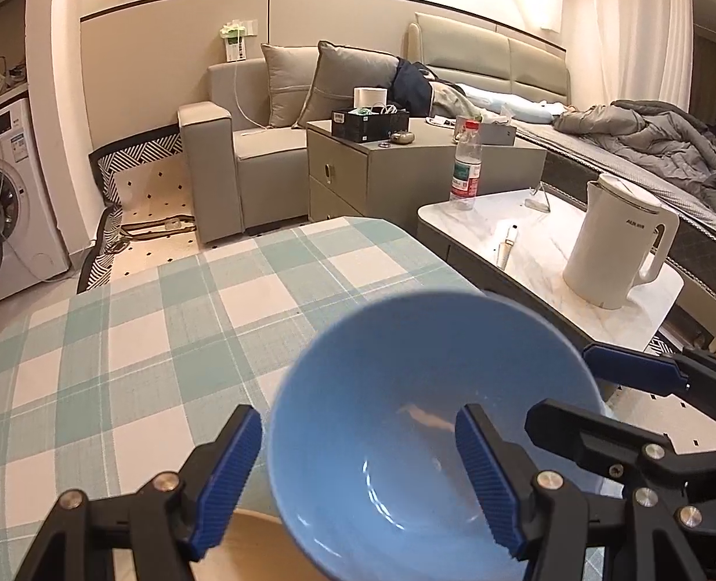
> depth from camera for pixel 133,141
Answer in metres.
1.524 metres
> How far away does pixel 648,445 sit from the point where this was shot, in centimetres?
7.2 centimetres
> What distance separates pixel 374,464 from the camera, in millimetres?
181 millimetres
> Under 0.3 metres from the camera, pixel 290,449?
yes
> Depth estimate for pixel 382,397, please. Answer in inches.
7.7 inches
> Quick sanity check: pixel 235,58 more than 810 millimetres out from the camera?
yes
